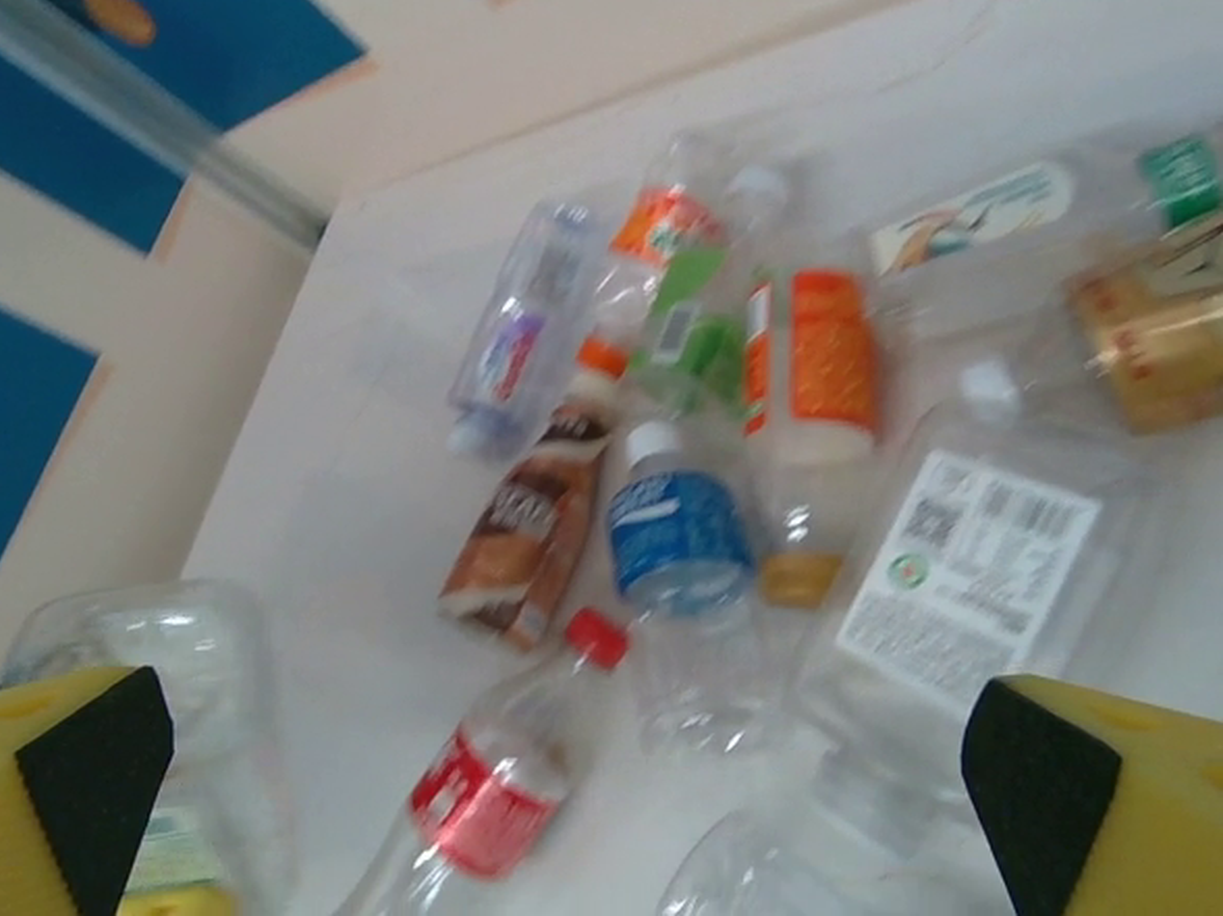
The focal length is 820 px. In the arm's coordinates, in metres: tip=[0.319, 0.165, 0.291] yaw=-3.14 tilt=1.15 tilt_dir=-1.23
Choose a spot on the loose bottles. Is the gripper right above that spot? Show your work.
Loose bottles: pixel (673, 532)
Going straight down, the gripper lands at: (1041, 867)
Offset right in the image ≈ -0.100 m
Offset up in the image ≈ 0.131 m
Image right, in the arm's axes = (cos(yaw), sin(yaw)) = (cos(-3.14), sin(-3.14)) = (-1.000, -0.002)
Image up, in the arm's axes = (-sin(yaw), cos(yaw)) = (0.002, -1.000)
Move = offset right * image right + offset up * image up = -0.100 * (-1.000, -0.002) + 0.131 * (0.002, -1.000) = (0.100, -0.131) m
New position = tip + move = (0.319, 0.165) + (0.100, -0.131) = (0.419, 0.034) m
Length of the move = sqrt(0.100^2 + (-0.131)^2) = 0.165 m
Lined up (within 0.02 m)? 0.165 >= 0.02, so no
